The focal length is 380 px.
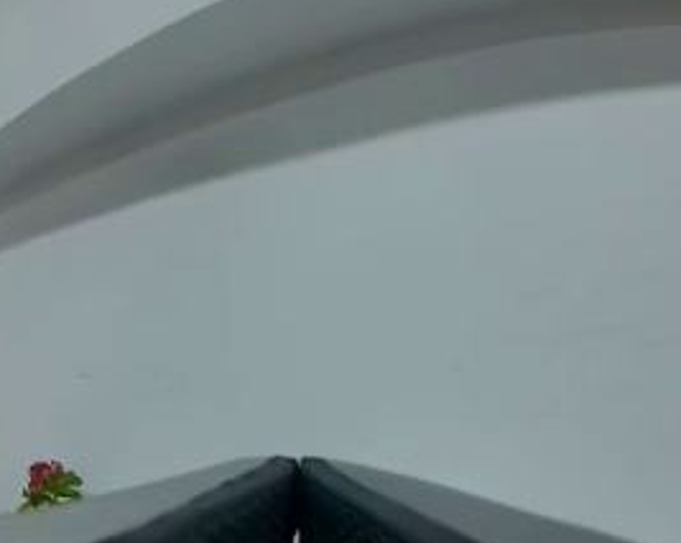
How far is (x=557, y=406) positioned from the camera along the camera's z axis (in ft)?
1.369

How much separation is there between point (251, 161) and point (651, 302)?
567 mm

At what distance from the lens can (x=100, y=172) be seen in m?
0.641

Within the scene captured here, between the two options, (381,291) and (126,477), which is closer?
(381,291)

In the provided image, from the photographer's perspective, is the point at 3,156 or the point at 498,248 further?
the point at 3,156

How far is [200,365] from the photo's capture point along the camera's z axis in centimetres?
53.7

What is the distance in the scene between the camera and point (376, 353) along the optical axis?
18.82 inches

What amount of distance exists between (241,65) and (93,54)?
22.2 centimetres

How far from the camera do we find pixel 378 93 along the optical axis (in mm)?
516

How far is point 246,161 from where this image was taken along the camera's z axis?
55.7 centimetres

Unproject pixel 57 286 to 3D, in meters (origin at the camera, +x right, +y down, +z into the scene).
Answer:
(-0.555, 0.031, 0.641)

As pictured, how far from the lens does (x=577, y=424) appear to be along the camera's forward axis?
40.9cm

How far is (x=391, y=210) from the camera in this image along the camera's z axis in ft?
1.621

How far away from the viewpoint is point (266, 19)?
0.447 metres

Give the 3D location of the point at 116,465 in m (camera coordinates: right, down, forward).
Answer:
(-0.382, 0.340, 0.559)

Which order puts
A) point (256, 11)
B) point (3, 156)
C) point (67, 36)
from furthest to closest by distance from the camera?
point (3, 156) → point (67, 36) → point (256, 11)

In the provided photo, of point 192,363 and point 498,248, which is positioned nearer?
point 498,248

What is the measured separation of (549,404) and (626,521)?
0.192m

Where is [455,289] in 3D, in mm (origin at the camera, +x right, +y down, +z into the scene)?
(140, 22, 464)

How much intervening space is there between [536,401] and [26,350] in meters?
0.918

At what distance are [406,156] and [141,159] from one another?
458 mm

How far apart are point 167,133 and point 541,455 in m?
0.736

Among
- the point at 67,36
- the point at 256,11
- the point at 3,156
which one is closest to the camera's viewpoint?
the point at 256,11
